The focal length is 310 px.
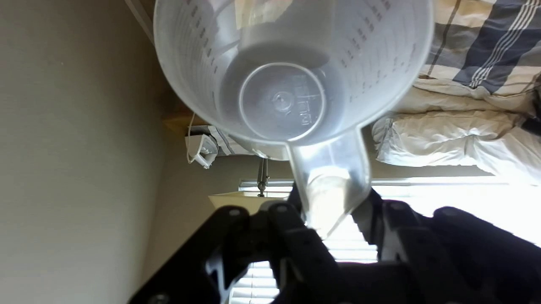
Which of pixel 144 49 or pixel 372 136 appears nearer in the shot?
pixel 144 49

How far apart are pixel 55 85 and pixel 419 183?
178.4 cm

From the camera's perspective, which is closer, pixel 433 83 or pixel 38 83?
pixel 38 83

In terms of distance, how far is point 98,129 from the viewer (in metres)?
1.206

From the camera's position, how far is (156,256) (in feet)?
5.477

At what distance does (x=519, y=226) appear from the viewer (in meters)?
1.676

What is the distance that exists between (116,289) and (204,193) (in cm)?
62.4

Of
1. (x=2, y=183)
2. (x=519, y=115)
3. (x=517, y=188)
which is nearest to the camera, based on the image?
(x=2, y=183)

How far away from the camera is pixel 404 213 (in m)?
0.122

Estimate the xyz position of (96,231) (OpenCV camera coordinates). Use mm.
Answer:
(-713, 312, 1248)

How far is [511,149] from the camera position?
3.917ft

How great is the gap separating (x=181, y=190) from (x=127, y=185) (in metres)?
0.382

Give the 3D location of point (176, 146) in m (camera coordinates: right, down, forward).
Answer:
(-0.581, -0.046, 1.855)

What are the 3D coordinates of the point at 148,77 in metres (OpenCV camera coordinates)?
(-0.626, -0.387, 1.562)

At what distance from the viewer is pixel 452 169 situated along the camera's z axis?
1775mm

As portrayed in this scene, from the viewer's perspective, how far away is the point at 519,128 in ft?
3.795

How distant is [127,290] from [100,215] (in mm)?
474

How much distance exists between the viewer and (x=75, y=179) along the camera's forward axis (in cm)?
111.3

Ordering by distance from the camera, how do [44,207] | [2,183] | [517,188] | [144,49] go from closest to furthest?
[2,183], [44,207], [144,49], [517,188]

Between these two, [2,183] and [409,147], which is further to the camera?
[409,147]

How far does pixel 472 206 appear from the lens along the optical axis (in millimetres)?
1732

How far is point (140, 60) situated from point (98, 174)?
59.7cm

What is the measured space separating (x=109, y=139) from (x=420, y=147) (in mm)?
1315
